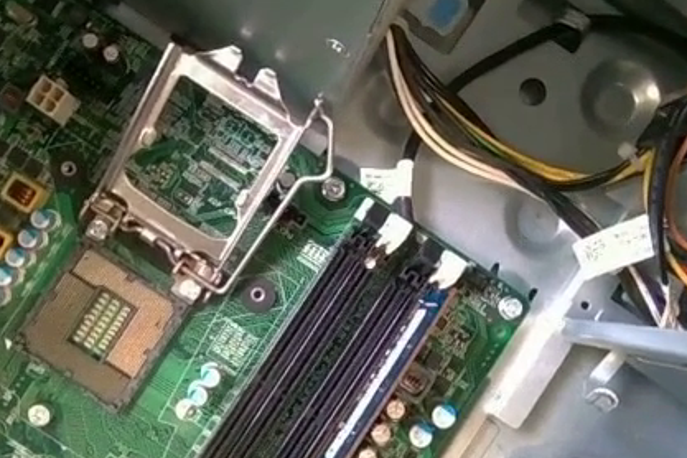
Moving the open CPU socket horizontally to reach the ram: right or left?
right
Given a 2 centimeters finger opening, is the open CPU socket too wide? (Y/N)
Y.
